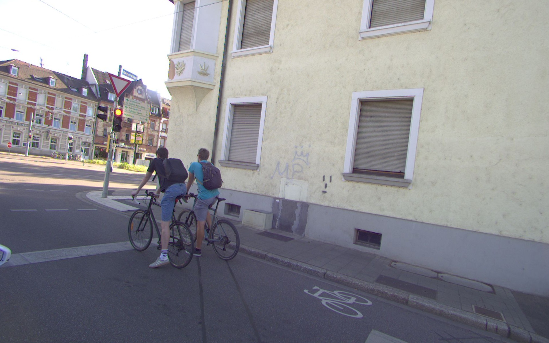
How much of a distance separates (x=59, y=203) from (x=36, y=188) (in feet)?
11.0

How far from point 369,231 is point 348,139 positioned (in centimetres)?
213

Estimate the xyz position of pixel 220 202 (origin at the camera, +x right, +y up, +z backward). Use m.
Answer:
(-1.00, -0.40, -5.09)

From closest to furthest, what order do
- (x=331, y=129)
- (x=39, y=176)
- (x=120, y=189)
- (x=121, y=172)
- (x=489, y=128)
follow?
1. (x=489, y=128)
2. (x=331, y=129)
3. (x=120, y=189)
4. (x=39, y=176)
5. (x=121, y=172)

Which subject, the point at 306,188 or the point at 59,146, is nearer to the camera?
the point at 306,188

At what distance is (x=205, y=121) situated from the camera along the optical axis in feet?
30.7

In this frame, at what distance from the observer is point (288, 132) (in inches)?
303

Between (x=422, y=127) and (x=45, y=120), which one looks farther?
(x=45, y=120)

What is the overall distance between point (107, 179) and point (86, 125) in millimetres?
46835

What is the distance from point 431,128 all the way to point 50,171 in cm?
2182

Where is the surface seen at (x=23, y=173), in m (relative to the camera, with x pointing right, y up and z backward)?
(-13.14, 0.29, -14.66)

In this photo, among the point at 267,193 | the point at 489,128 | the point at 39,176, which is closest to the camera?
the point at 489,128

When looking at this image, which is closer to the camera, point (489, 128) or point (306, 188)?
point (489, 128)

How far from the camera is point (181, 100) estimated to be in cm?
983

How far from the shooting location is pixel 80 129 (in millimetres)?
52482

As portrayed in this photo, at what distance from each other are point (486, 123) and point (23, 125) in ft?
198

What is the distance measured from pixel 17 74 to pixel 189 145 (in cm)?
5325

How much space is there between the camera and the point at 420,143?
6.03 meters

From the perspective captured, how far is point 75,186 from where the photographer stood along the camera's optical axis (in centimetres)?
1264

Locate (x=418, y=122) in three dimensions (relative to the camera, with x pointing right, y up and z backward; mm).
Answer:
(3075, 1179, -6069)

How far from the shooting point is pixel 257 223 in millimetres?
7493

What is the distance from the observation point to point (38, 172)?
16.2 metres

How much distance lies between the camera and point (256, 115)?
335 inches
